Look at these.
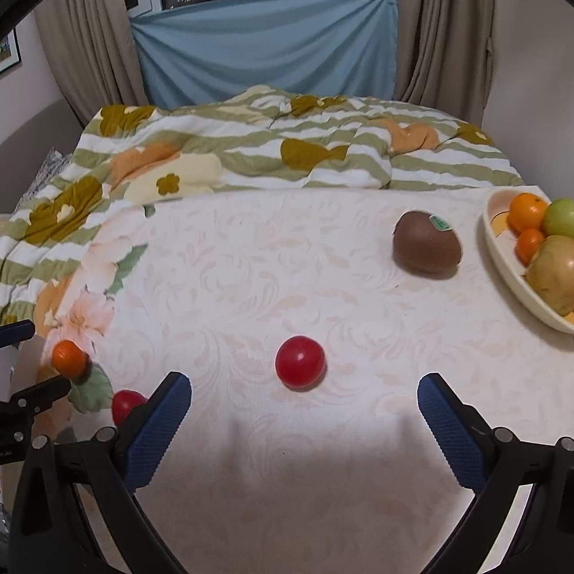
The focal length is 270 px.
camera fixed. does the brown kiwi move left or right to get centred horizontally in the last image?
left

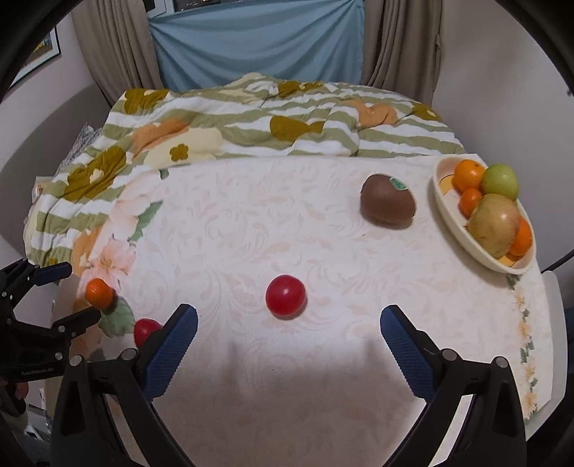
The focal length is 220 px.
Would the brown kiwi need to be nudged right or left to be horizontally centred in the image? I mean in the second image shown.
left

